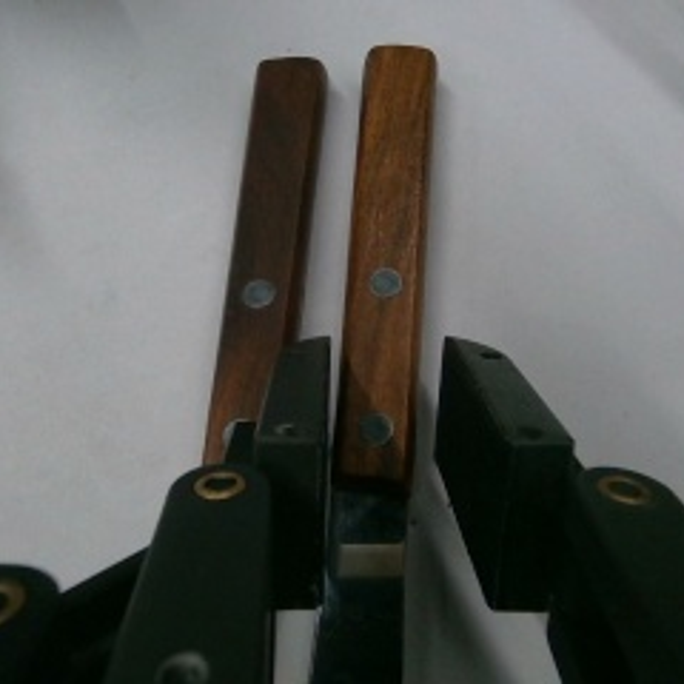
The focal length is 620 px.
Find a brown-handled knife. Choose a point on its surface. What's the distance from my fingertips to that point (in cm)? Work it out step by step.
Where the fingertips would meet: pixel (373, 378), depth ≈ 11.2 cm
Brown-handled knife: pixel (263, 294), depth ≈ 11.1 cm
Ahead = object depth - fingertip depth = 11.1 - 11.2 = -0.1 cm
Right of the fingertips ≈ -2.0 cm
Down from the fingertips ≈ -1.5 cm
Distance = √(ahead² + right² + down²) = √((-0.1)² + (-2.0)² + (-1.5)²) = 2.5 cm
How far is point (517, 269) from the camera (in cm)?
12.3
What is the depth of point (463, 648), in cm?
9.6
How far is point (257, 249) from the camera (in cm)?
11.7
